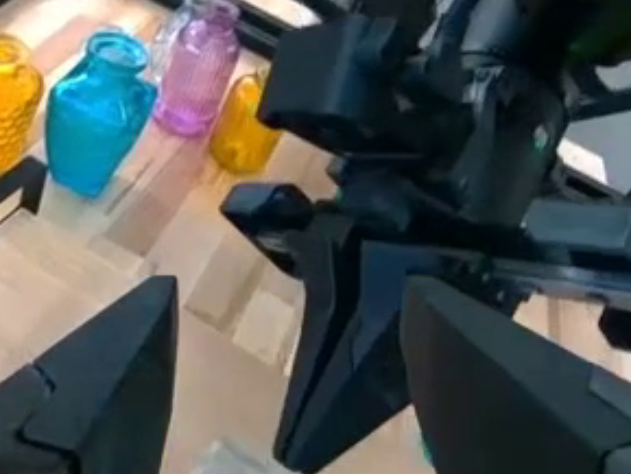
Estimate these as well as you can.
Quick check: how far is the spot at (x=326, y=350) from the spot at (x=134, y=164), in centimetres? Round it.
42

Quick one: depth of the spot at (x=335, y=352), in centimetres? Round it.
24

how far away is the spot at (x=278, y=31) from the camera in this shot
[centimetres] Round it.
87

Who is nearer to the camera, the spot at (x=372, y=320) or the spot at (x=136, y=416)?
spot at (x=136, y=416)

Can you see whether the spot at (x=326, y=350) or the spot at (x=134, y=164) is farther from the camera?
spot at (x=134, y=164)

